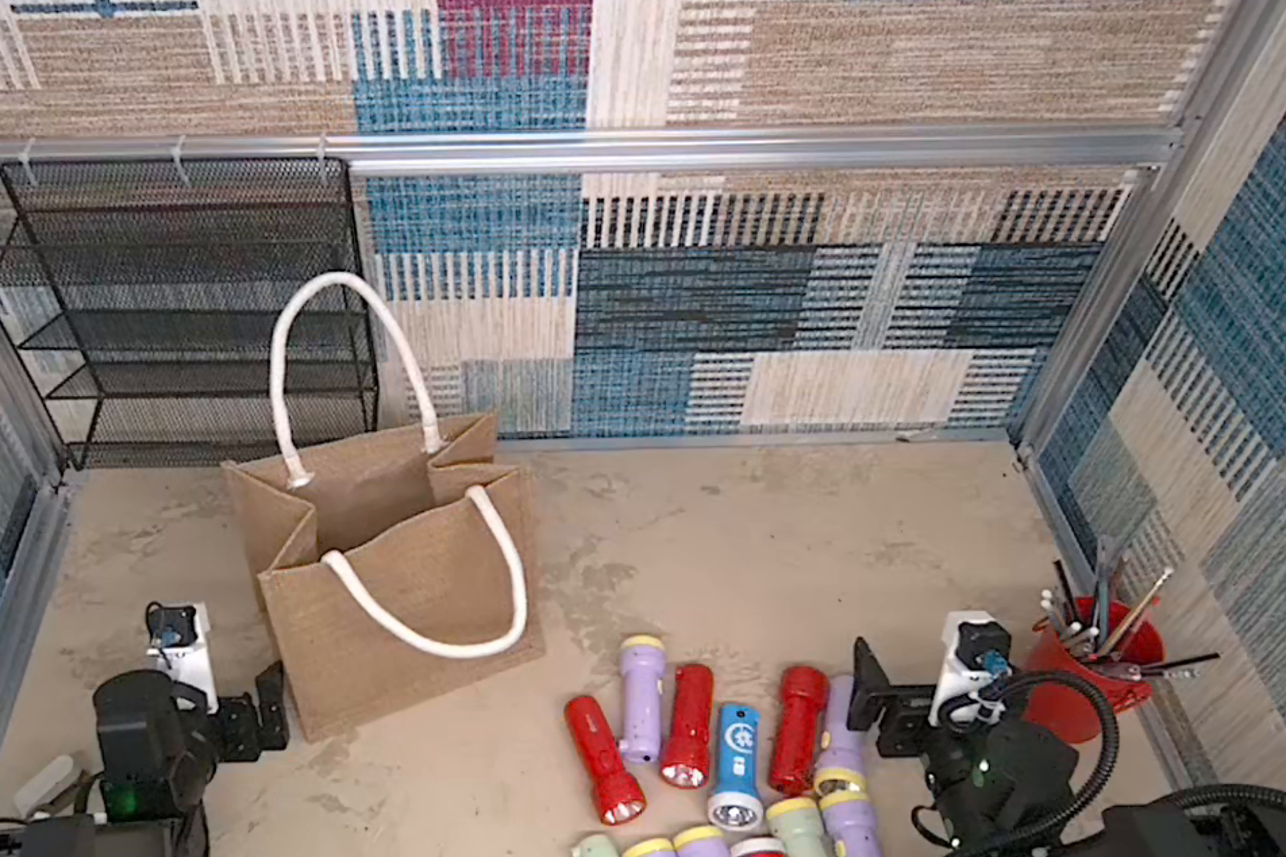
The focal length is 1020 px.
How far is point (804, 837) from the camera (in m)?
0.887
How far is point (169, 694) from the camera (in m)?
0.750
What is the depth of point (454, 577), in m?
0.913
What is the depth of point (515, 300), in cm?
112.0
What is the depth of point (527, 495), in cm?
90.1
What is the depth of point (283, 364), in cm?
87.9
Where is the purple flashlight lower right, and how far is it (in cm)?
(704, 854), 87.9 cm
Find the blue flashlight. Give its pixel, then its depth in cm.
(736, 807), 91.0 cm
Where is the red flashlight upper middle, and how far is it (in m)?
(685, 764), 0.944 m
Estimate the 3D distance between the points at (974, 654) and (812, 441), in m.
0.542
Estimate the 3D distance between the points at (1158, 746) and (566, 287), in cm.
76.5
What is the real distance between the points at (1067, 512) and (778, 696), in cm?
48.9
